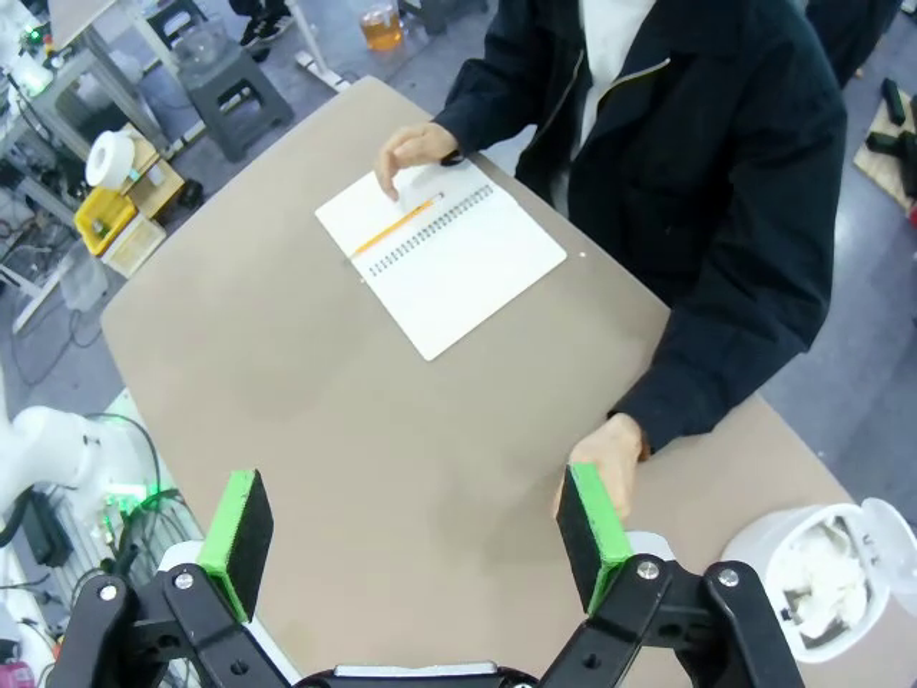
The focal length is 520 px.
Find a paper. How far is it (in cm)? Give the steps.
Pixel: (473, 251)
Edges: (371, 287), (502, 189)
Size in pixels = sqrt((502 - 371)^2 + (287 - 189)^2) = 164 px
Real size ≈ 20.8 cm
Distance from the camera = focal length * real size / size in pixels = 520 * 20.8 / 164 = 66.0 cm
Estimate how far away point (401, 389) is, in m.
0.585
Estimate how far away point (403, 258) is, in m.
0.635
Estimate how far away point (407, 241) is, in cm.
64.1
